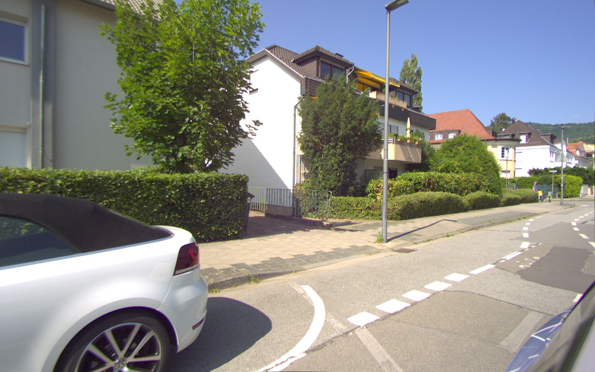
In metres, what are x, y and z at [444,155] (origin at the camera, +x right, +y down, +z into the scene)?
(9.69, -1.65, 19.69)

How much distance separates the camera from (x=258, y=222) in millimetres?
9956

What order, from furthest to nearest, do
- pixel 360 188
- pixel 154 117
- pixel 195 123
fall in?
pixel 360 188 → pixel 195 123 → pixel 154 117

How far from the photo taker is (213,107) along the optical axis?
7.11 meters

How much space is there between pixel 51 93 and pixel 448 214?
1523 cm

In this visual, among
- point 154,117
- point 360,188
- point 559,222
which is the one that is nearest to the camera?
point 154,117

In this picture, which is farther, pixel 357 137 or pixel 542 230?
pixel 357 137

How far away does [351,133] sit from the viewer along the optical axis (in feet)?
45.4

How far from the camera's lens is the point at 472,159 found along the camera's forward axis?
19.2m

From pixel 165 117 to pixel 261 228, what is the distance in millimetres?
3761

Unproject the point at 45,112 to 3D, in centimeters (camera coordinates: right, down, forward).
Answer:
(-712, -194, 882)

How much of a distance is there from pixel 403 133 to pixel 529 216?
30.2 ft

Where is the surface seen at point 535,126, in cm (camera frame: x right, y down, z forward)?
(4904, -1098, 6232)

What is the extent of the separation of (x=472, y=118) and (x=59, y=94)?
49.5 m

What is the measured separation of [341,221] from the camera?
37.4 ft

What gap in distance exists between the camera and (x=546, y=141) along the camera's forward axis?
54.9 m

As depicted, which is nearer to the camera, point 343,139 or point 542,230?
point 542,230

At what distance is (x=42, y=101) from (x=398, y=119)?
1915 cm

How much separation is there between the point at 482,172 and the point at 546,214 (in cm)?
392

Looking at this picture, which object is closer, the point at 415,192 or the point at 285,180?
the point at 415,192

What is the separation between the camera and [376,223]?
10680 mm

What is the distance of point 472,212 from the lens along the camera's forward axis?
1497cm

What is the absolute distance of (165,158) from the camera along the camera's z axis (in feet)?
24.3
